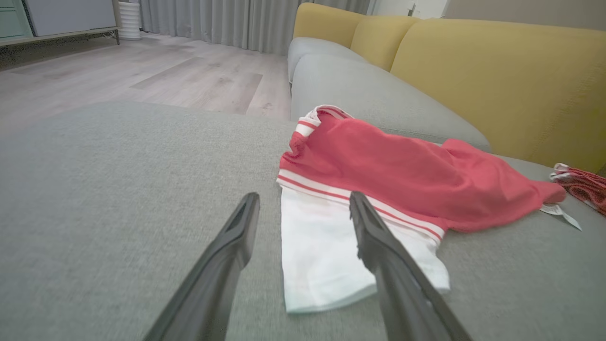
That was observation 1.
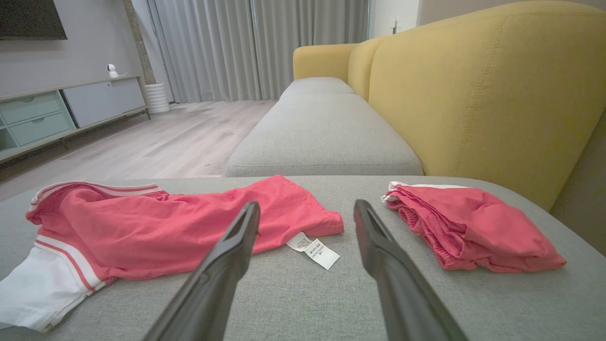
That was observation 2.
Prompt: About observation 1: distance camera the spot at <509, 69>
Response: Around 68.8 cm.

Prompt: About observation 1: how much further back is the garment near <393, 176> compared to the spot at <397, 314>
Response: Around 15.5 cm.

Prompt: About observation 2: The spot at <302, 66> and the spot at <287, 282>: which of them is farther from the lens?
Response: The spot at <302, 66>.

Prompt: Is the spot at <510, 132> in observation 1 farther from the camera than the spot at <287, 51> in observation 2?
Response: Nope.

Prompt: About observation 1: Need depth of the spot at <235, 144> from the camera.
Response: Around 29.1 cm.

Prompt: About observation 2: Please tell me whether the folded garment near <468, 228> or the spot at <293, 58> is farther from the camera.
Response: The spot at <293, 58>.

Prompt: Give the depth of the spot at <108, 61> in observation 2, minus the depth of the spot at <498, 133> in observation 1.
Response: 184.9 cm.

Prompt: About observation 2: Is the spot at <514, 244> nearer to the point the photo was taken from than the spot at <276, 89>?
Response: Yep.

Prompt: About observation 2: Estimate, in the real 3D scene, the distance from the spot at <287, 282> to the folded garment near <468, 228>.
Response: Around 18.5 cm.

